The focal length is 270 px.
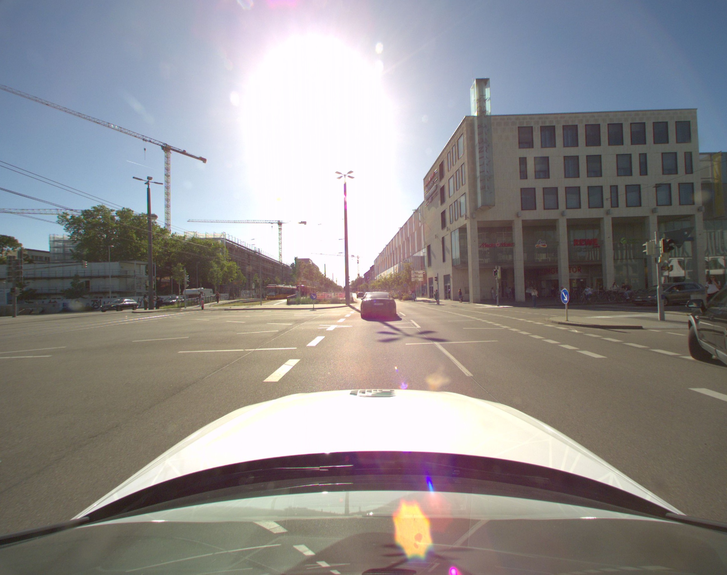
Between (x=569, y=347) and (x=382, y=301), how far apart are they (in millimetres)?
8538

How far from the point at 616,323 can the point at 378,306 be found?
9.48m

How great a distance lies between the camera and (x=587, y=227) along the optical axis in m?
33.9

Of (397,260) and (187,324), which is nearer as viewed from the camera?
(187,324)

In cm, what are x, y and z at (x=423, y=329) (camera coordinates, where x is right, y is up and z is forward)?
(204, -159, 1016)

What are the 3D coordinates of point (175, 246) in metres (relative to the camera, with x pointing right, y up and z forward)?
(-50.23, 10.12, 70.77)

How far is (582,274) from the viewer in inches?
1413

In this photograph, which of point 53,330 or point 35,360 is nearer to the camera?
point 35,360

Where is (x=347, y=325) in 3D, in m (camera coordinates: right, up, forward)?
(-0.90, -1.68, 11.64)

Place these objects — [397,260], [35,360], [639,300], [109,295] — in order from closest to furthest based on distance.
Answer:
[35,360] < [639,300] < [109,295] < [397,260]

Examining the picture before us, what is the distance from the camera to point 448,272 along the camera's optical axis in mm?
37717

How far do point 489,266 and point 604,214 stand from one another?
43.0 feet

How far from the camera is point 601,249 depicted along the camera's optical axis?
3387cm

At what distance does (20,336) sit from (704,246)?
6051 centimetres

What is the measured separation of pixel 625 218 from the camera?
3200 cm

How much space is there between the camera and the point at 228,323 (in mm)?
13602

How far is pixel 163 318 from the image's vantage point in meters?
17.3

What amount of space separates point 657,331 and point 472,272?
71.2ft

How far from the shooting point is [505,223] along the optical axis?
32.4 m

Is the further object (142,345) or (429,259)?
(429,259)

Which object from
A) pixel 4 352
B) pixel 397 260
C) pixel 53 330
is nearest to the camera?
pixel 4 352

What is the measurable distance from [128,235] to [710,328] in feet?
257

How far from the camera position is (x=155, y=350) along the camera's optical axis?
7247 mm
